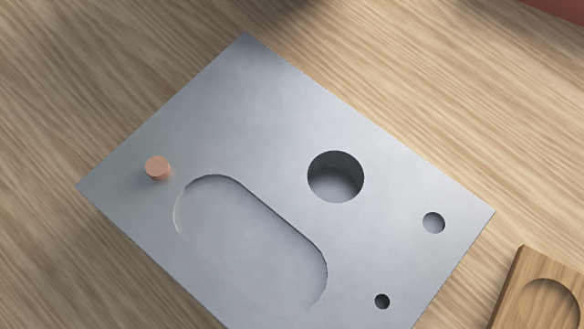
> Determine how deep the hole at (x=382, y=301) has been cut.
Around 1.5 cm
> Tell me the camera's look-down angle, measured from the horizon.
Around 66°
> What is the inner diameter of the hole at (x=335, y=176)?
Around 3.4 cm
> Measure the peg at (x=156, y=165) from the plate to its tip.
Around 0.7 cm
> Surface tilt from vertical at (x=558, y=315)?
Around 90°
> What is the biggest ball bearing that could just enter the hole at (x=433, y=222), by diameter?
Around 1.3 cm
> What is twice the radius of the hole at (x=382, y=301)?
Around 0.8 cm
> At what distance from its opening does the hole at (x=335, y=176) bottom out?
Around 2.6 cm
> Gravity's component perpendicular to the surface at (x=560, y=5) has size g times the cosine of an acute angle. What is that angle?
Around 90°
